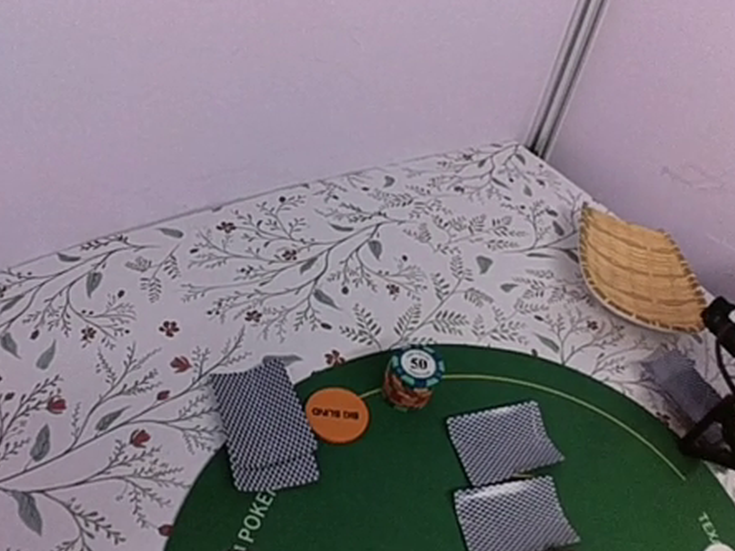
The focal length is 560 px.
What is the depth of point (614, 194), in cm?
81.3
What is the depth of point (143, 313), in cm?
45.0
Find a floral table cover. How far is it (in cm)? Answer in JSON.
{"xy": [47, 429], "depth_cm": 35.0}
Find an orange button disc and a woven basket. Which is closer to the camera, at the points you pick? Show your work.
Orange button disc: pixel (338, 414), depth ≈ 41.7 cm
Woven basket: pixel (636, 268), depth ≈ 64.6 cm
Compare the depths: 41.7 < 64.6
Closer to the camera: orange button disc
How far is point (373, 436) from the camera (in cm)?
41.5
